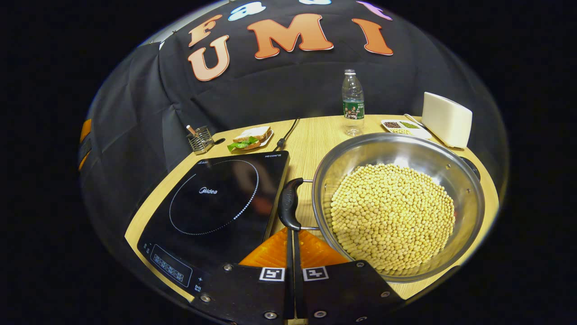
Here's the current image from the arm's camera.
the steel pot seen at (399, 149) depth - 8.2 inches
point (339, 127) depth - 18.3 inches
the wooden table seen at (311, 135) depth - 17.4 inches
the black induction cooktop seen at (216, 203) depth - 7.5 inches
